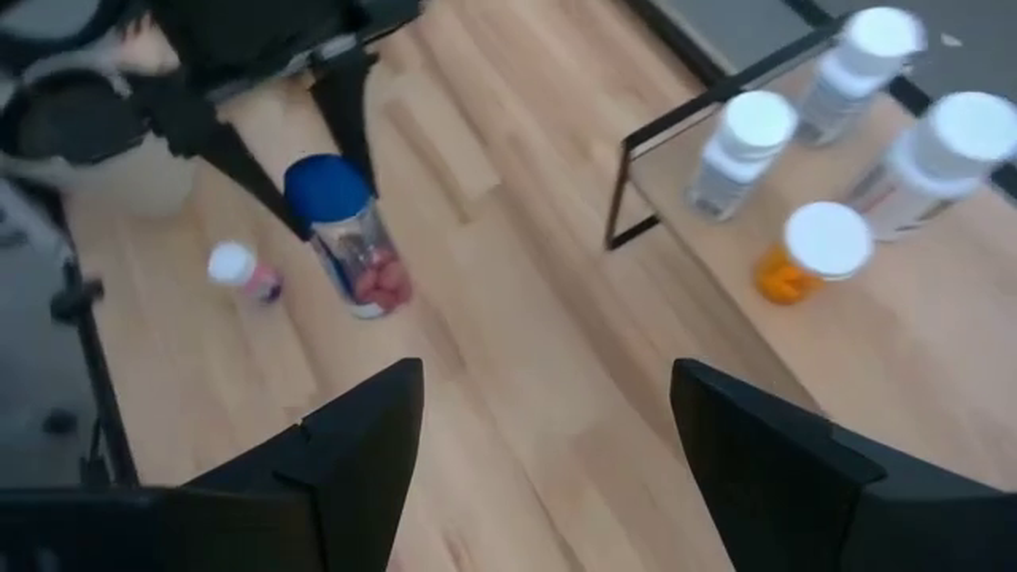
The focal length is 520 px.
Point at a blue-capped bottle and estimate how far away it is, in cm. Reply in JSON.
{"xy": [329, 197], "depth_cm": 26.0}
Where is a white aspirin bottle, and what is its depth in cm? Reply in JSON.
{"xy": [881, 42], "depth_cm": 30.5}
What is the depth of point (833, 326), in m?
0.331
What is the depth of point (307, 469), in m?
0.061
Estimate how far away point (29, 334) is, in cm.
156.7
